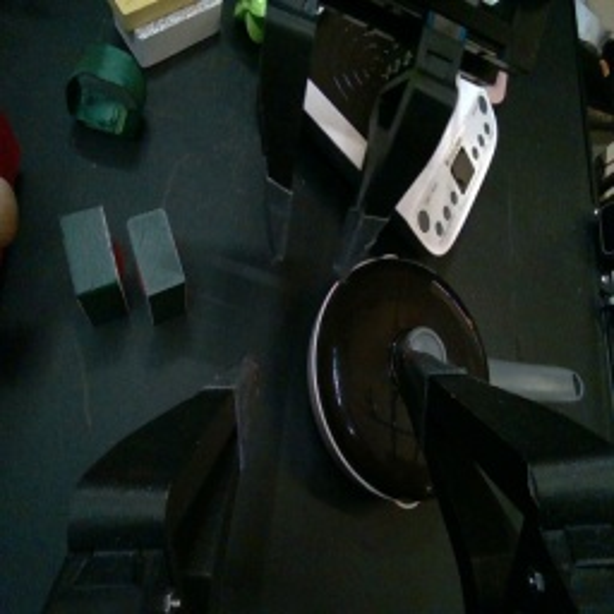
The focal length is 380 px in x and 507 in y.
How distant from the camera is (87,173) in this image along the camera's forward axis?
0.747ft

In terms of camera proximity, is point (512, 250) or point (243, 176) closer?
point (243, 176)

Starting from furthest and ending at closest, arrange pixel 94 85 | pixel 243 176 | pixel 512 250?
pixel 512 250 → pixel 243 176 → pixel 94 85

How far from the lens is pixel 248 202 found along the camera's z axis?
0.254m

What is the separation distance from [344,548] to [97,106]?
0.252 meters

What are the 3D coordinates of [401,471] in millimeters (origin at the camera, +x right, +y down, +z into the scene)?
(50, 65, 201)

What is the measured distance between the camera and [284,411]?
0.746ft

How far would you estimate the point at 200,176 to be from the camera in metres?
0.249

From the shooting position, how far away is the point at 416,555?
0.754 feet

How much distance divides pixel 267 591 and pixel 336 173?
0.210m

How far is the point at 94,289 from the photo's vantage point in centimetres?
18.1

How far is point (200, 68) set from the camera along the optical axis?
10.61 inches

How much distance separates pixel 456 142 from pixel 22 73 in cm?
29.3

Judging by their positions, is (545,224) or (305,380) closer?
(305,380)

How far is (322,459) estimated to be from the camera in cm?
22.7

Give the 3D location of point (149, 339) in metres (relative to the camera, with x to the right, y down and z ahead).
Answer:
(-0.091, 0.013, 0.215)

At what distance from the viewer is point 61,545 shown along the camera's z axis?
181 millimetres

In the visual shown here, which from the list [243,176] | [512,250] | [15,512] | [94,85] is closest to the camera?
[15,512]

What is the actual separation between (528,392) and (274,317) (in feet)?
0.551

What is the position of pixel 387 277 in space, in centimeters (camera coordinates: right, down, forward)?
(4.7, -1.5, 22.7)

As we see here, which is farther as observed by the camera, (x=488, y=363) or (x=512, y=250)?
(x=512, y=250)

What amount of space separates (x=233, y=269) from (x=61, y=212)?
102 mm

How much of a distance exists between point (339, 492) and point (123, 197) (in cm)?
18.9
